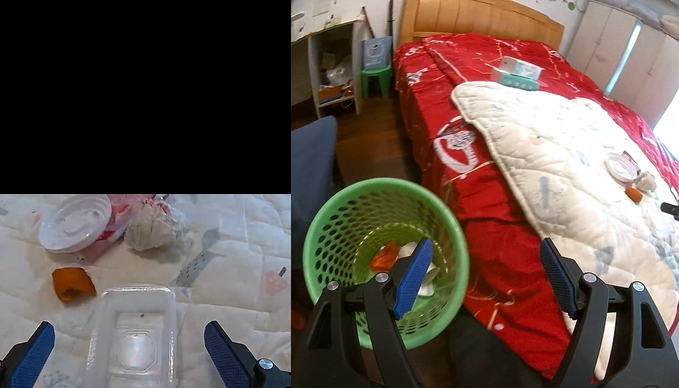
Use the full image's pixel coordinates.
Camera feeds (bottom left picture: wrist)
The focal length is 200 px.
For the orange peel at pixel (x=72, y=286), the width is 0.037 m.
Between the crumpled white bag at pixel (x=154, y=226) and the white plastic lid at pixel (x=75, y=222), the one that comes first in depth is the crumpled white bag.
